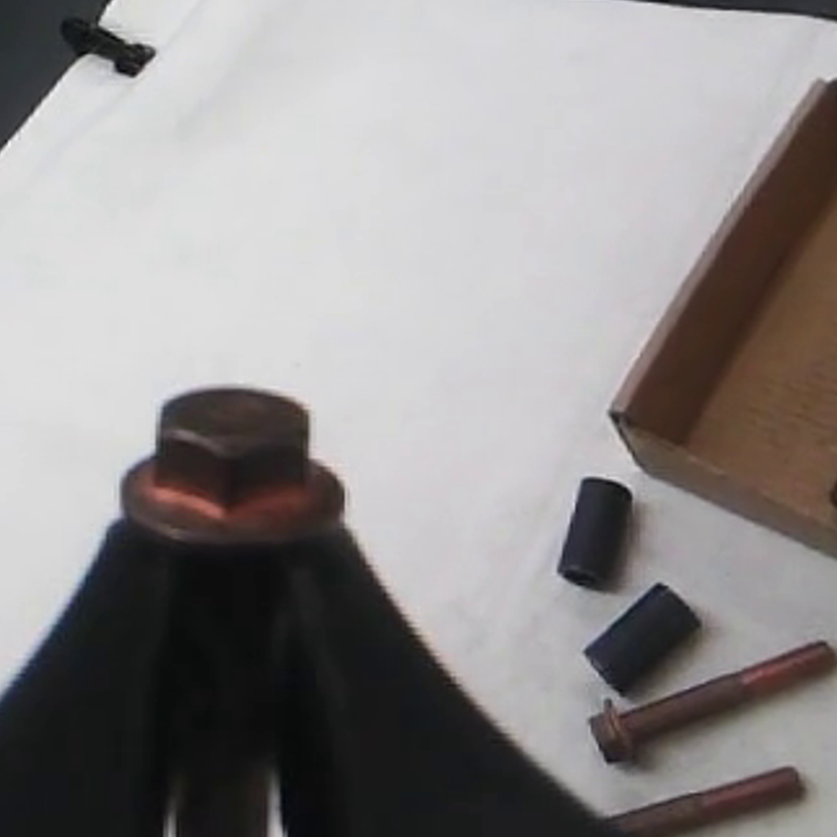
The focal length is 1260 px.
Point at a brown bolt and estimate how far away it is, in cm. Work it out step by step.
Pixel: (623, 732)
Edge pixels: (596, 742), (816, 642)
Size in pixels = sqrt((816 - 596)^2 + (742 - 642)^2) = 242 px
Physical size ≈ 7.1 cm
Depth = focal length * physical size / size in pixels = 1260 * 7.1 / 242 = 37.0 cm
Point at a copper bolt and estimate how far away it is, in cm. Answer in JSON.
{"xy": [695, 809], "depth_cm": 36.5}
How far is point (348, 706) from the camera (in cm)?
8.4
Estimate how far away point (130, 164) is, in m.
0.671
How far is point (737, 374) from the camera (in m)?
0.444
